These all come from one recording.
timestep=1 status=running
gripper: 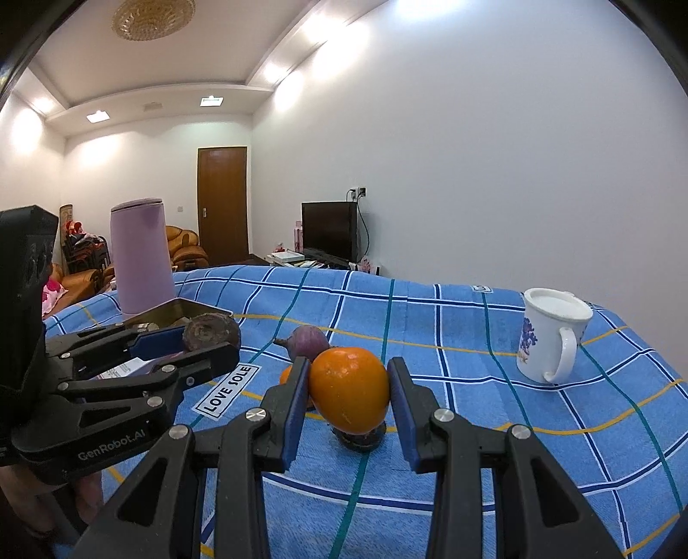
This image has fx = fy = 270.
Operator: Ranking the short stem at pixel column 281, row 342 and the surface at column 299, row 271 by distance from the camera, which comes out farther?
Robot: the surface at column 299, row 271
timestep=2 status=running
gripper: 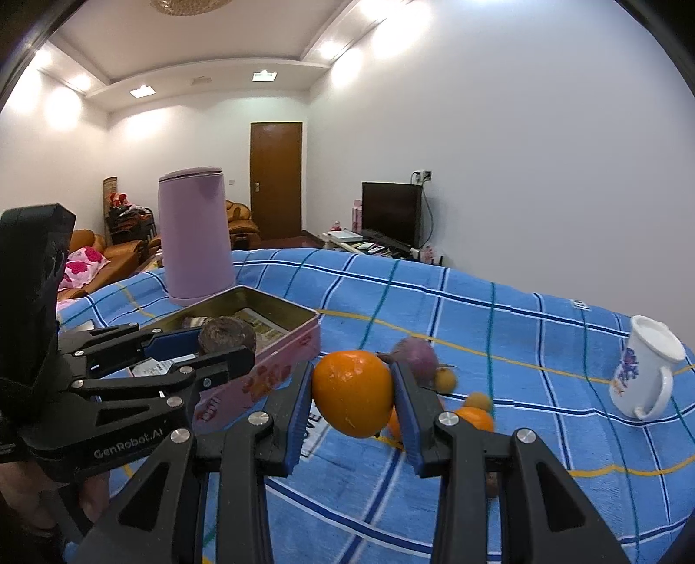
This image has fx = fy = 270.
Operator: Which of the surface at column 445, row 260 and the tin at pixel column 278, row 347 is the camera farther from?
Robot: the surface at column 445, row 260
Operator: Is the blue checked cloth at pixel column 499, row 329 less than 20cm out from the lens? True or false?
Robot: false
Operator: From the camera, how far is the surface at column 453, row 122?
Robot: 133.6cm
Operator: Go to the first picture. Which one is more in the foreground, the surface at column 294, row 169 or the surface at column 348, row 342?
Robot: the surface at column 348, row 342
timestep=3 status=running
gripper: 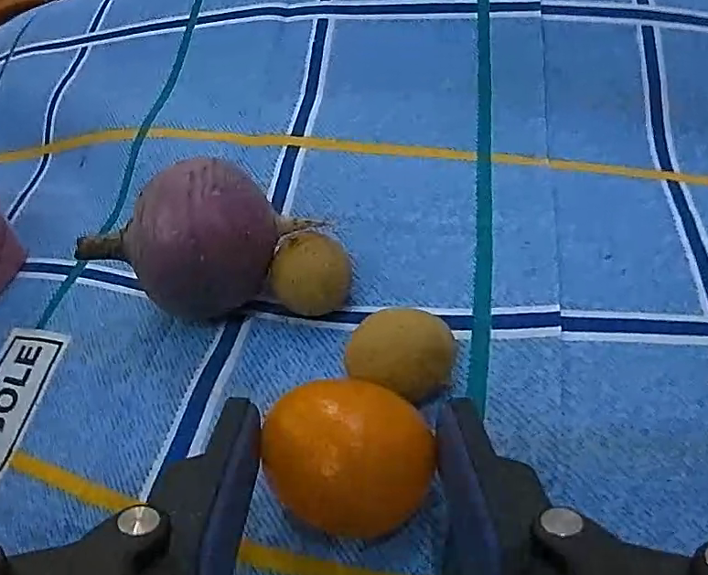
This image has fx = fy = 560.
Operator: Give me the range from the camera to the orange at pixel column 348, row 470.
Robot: 10.6cm
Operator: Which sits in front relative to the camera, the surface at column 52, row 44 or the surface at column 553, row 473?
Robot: the surface at column 553, row 473
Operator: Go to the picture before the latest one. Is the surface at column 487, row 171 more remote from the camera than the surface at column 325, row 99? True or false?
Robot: false
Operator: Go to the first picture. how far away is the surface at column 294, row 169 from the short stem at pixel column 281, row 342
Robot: 281.2cm
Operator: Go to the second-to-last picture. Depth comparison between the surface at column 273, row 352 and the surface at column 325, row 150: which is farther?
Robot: the surface at column 325, row 150
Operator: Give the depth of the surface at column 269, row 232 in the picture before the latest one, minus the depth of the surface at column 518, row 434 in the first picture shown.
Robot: 419.3cm
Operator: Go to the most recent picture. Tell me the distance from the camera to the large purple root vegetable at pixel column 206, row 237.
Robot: 15.5cm
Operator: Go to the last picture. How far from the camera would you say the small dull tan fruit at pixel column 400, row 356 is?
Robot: 13.6cm
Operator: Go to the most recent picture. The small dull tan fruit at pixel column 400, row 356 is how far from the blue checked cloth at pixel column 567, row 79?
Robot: 15.3cm
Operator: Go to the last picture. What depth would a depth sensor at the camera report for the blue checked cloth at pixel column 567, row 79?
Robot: 21.4cm
